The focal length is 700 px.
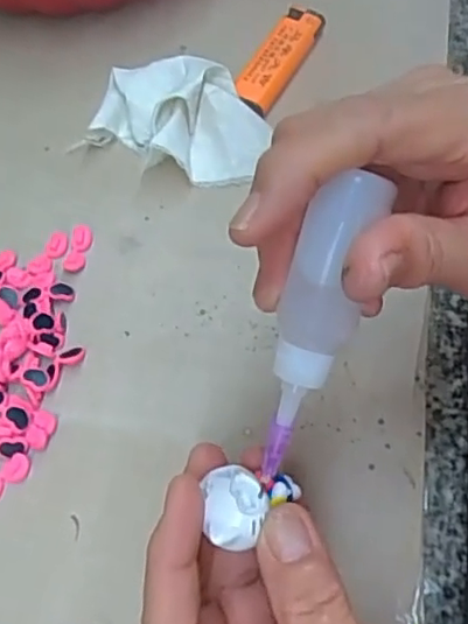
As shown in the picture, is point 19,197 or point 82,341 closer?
point 82,341

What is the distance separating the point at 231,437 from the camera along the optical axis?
0.300 metres

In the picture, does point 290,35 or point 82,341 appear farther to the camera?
point 290,35

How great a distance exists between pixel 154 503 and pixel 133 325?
7.9cm

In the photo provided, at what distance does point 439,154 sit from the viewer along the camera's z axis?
181mm

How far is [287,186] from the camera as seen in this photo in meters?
0.172

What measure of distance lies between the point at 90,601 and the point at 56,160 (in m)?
0.211

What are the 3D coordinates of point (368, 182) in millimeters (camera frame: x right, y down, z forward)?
(35, -34, 182)

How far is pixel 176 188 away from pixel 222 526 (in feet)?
0.629

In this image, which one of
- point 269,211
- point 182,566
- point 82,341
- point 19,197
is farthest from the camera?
point 19,197

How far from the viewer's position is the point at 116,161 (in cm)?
36.1

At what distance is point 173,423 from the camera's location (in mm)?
305

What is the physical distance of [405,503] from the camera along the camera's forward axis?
28.8 cm

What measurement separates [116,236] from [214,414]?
0.338 feet

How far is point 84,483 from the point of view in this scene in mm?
298

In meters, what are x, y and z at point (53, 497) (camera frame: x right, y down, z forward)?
(-0.073, 0.074, 0.295)

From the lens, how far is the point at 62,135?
369mm

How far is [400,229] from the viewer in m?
0.183

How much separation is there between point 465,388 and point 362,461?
2.36 inches

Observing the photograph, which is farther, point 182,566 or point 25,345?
point 25,345

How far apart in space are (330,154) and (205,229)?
0.180 meters

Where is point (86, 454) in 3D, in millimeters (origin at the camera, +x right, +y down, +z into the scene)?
(-61, 58, 301)

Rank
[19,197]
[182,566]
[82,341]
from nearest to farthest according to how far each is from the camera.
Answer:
[182,566], [82,341], [19,197]
